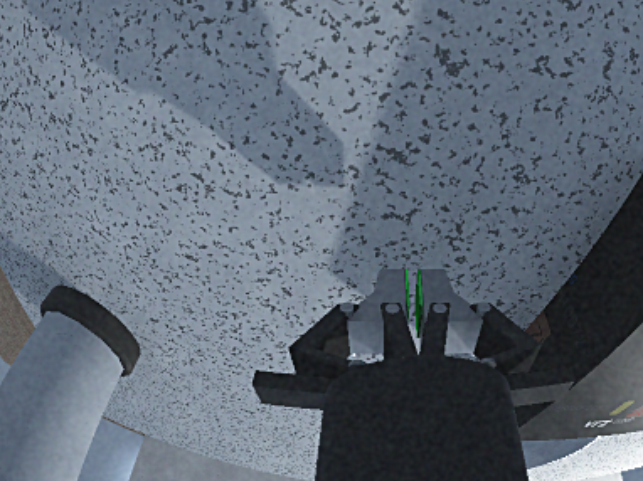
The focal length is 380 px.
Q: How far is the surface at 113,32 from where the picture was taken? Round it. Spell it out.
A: five inches
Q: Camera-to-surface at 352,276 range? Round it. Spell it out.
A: seven inches
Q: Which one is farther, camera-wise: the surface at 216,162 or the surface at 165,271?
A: the surface at 165,271
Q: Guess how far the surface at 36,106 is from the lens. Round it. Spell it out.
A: six inches
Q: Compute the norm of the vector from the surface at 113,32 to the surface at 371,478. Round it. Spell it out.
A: seven inches
